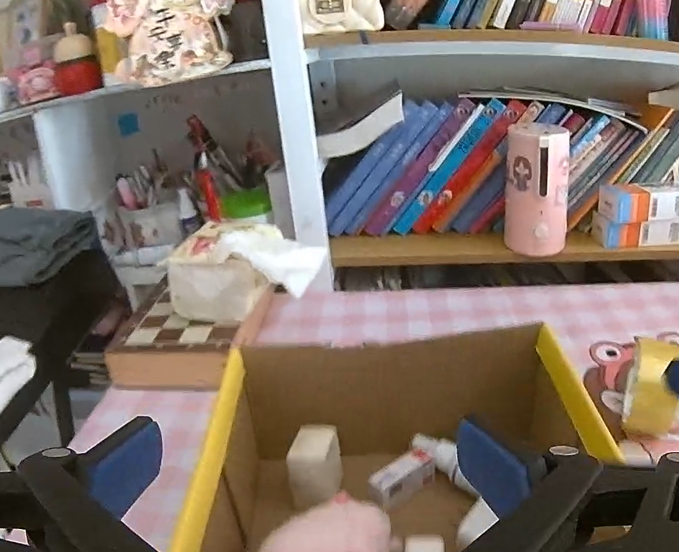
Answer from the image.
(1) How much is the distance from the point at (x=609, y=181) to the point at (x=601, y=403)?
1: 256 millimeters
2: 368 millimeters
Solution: 2
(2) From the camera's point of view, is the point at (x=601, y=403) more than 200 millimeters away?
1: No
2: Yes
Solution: 2
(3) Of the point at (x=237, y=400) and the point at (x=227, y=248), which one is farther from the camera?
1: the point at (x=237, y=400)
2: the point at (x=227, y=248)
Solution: 2
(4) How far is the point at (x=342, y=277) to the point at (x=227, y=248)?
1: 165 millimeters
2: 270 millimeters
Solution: 2
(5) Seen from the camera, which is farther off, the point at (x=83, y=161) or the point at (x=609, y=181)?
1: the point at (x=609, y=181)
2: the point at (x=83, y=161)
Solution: 2
